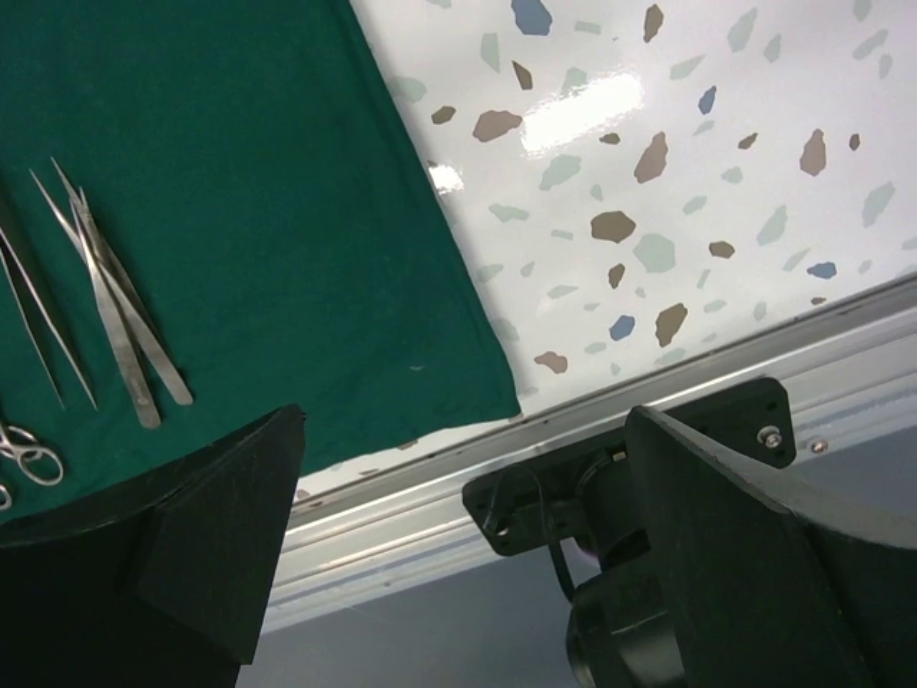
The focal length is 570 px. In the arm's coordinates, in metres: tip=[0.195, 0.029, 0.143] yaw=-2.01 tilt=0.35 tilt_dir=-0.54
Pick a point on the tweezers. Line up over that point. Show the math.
Tweezers: at (36, 307)
Where the gripper would land: (457, 248)
Gap right in the picture: about -0.203 m
Gap up in the picture: about -0.026 m
Picture right, in the arm's axes = (cos(yaw), sin(yaw)) = (cos(-2.01), sin(-2.01)) = (-0.425, -0.905)
Picture up, in the arm's axes = (-sin(yaw), cos(yaw)) = (0.905, -0.425)
Move = gap right * picture right + gap up * picture up = -0.203 * (-0.425, -0.905) + (-0.026) * (0.905, -0.425) = (0.063, 0.195) m
Goal = tip + move = (0.195, 0.029) + (0.063, 0.195) = (0.258, 0.224) m
Distance to move = sqrt(0.063^2 + 0.195^2) = 0.205 m
Lined up before moving (within 0.02 m)? 0.205 >= 0.02, so no
